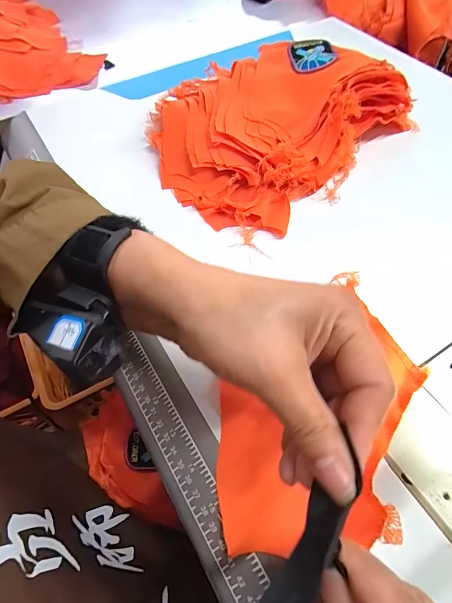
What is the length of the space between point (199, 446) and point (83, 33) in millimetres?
1048

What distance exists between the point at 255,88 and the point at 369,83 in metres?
0.116

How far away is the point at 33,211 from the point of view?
8.39 inches

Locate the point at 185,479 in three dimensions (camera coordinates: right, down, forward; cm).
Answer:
(-2.6, 11.4, 22.9)

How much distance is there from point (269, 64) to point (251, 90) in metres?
0.053

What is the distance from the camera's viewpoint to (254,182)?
0.336 m

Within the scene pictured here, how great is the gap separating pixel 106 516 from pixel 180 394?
0.152m

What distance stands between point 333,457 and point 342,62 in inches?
15.91

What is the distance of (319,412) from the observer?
0.150 metres

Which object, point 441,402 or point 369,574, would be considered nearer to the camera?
point 369,574

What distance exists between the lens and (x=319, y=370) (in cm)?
17.9

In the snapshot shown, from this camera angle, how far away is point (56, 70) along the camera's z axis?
48.9cm

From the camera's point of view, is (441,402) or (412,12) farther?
(412,12)

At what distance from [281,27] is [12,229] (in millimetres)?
634

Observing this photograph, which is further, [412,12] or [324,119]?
[412,12]

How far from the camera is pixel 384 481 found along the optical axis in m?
0.213

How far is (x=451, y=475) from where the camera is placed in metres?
0.218

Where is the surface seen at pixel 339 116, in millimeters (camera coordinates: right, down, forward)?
(108, -176, 339)

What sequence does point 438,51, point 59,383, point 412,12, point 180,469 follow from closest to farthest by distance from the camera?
1. point 180,469
2. point 412,12
3. point 438,51
4. point 59,383

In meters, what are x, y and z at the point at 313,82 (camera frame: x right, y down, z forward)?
(0.093, -0.234, 0.381)

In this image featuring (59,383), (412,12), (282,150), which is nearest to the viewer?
(282,150)

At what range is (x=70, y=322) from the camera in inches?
7.28

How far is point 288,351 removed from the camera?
152 mm
